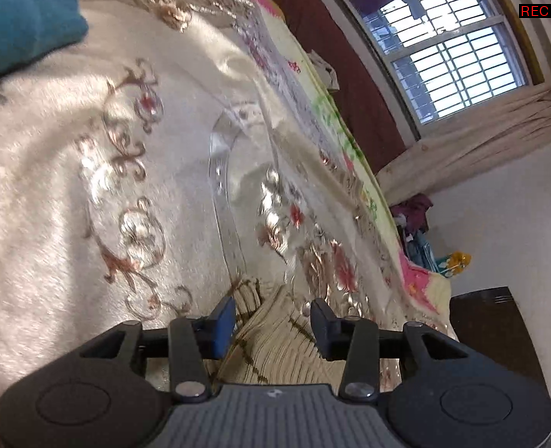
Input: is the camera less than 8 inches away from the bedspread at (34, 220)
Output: yep
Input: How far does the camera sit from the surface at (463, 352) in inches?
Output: 2.6 inches
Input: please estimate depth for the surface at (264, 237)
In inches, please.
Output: 11.5 inches
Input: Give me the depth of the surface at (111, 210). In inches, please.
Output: 5.6 inches
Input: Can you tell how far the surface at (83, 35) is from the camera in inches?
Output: 5.4 inches
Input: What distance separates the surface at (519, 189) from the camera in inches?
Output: 65.6 inches
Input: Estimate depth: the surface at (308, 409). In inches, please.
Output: 2.0 inches
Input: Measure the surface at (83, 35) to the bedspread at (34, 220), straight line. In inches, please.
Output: 5.5 inches
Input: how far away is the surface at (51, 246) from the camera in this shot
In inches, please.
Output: 4.2 inches
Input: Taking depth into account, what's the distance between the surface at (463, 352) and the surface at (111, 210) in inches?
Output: 6.8 inches
